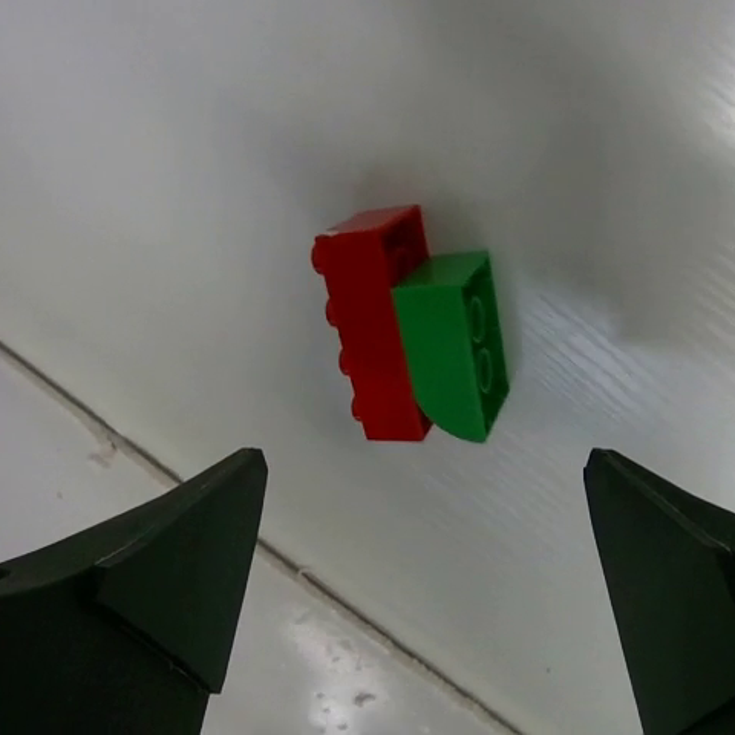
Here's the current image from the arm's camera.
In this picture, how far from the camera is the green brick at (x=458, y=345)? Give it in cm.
15.9 centimetres

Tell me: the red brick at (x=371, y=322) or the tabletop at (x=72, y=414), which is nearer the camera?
the red brick

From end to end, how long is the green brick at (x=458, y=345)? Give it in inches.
2.1 inches

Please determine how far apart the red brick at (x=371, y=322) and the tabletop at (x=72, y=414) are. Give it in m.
0.177 metres

